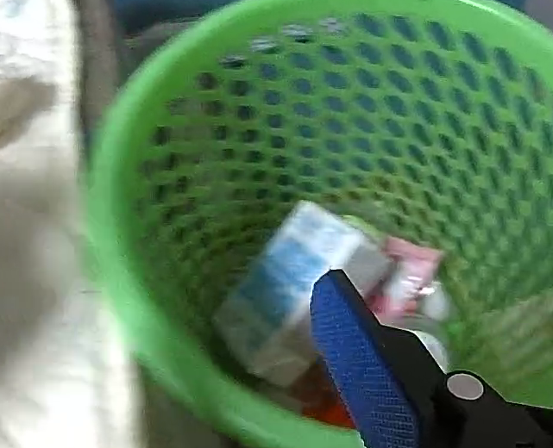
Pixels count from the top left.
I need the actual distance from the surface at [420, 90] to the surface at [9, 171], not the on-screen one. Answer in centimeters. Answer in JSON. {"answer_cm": 25.8}
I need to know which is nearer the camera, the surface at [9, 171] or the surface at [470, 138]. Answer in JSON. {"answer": "surface at [9, 171]"}
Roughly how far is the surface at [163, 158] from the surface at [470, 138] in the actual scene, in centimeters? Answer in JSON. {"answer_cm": 20.5}
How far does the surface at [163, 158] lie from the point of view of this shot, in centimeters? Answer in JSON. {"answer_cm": 26.8}
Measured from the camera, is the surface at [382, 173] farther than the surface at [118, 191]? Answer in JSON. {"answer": true}
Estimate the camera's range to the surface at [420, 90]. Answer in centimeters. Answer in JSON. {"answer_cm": 34.0}
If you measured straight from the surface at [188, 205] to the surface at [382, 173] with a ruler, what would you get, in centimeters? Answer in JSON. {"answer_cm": 16.7}
